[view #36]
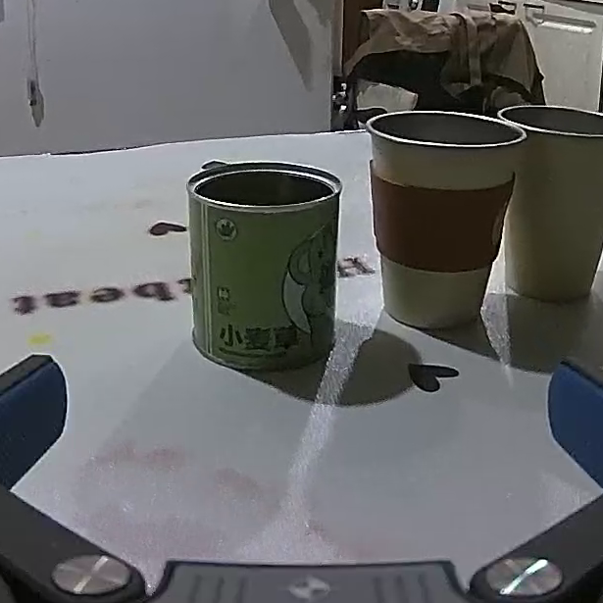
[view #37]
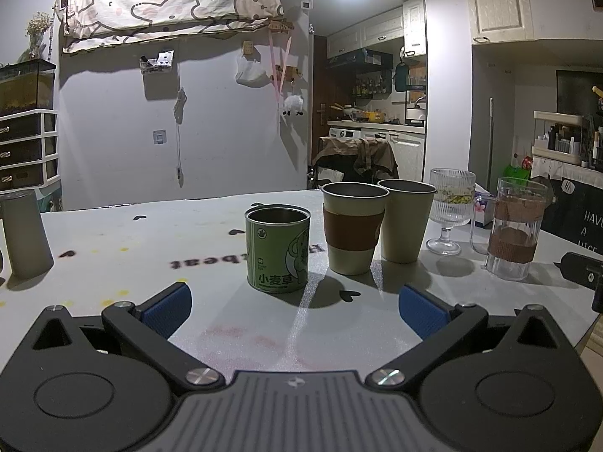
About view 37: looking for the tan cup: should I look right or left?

Right.

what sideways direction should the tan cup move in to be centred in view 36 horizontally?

Left.

